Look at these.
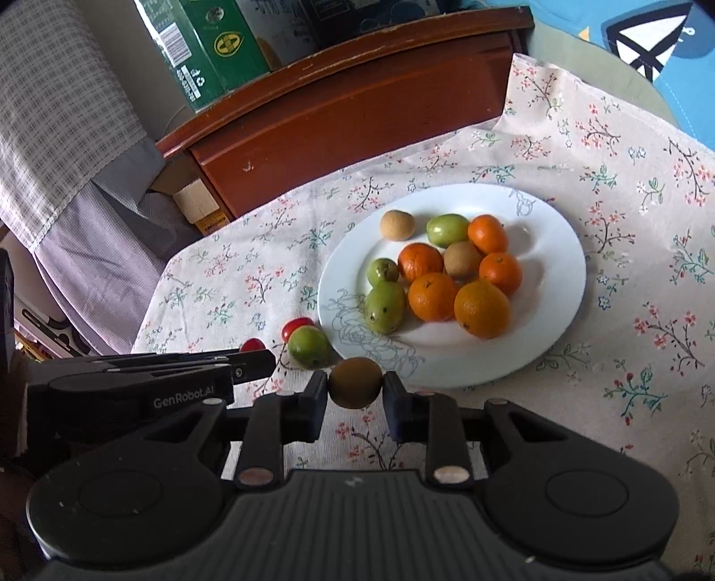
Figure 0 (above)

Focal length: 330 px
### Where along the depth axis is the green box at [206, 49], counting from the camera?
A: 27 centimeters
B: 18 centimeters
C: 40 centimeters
A

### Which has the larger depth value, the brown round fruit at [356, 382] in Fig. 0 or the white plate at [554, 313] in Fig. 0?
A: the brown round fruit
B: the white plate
B

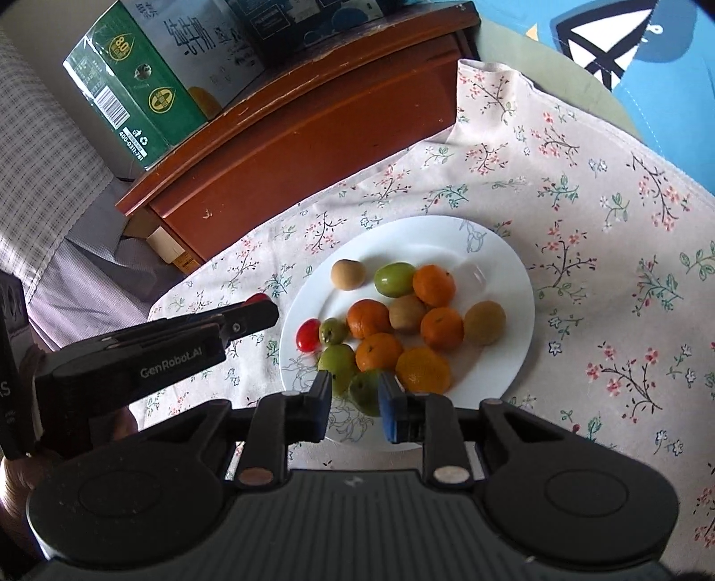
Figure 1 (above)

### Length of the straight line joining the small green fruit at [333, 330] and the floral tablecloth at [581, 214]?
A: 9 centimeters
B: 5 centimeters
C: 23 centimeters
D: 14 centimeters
C

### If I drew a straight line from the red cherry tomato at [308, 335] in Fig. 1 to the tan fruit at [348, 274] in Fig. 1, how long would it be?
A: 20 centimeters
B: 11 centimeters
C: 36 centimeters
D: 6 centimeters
D

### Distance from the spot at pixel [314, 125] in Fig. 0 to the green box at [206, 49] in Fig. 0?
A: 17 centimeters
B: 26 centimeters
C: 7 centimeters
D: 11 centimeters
A

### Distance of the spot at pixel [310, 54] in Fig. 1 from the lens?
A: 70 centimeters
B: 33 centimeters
B

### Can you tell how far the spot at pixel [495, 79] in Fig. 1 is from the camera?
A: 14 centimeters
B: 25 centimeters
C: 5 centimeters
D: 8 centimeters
B

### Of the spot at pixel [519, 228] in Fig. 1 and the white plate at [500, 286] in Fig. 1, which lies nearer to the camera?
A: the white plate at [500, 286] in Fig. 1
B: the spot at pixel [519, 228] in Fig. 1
A

